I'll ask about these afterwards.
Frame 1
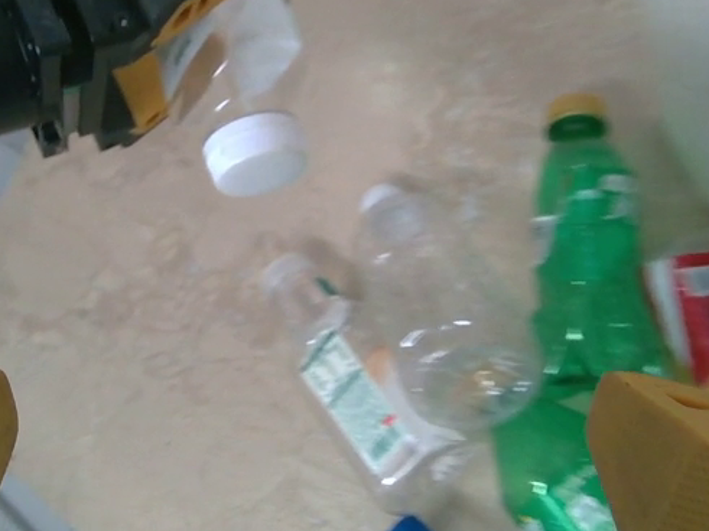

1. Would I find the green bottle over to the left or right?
Right
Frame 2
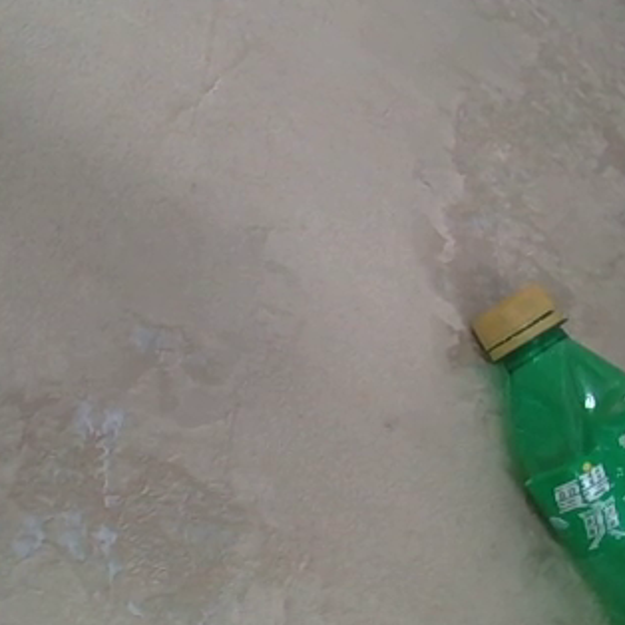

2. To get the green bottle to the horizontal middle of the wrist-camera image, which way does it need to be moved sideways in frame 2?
Left
